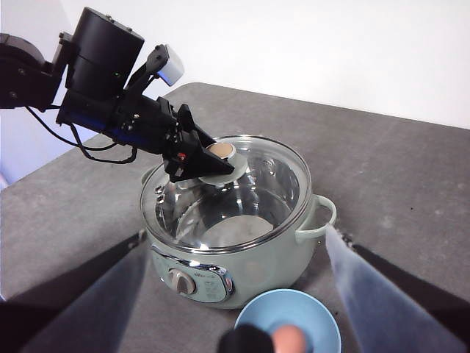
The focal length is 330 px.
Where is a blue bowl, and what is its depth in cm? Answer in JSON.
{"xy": [276, 308], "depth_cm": 41.9}
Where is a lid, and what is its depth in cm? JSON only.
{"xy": [196, 216], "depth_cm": 55.4}
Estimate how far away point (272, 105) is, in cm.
92.5
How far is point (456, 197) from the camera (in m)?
0.570
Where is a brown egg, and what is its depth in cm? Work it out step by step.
Pixel: (288, 337)
Edges: (272, 339), (305, 339)
Apparent span = 305 − 272 = 33 px
Real span ≈ 3.9 cm
Distance from the camera = focal length × real span / apparent span = 330 × 3.9 / 33 = 39.0 cm
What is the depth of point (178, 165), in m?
0.397
